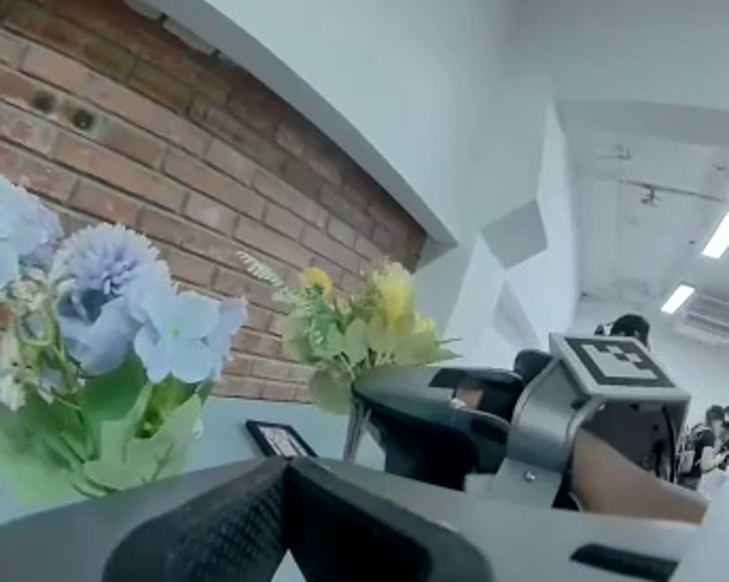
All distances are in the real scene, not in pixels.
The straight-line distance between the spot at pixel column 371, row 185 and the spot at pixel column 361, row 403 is 81.6 cm.
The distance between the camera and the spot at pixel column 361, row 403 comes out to 20.8 cm.
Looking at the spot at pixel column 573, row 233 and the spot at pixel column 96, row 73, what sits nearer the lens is the spot at pixel column 96, row 73.
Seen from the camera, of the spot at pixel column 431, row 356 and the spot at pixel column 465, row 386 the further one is the spot at pixel column 431, row 356.
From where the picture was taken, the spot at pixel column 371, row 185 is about 92.6 cm away.
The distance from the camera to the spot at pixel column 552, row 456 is 12.3 cm.
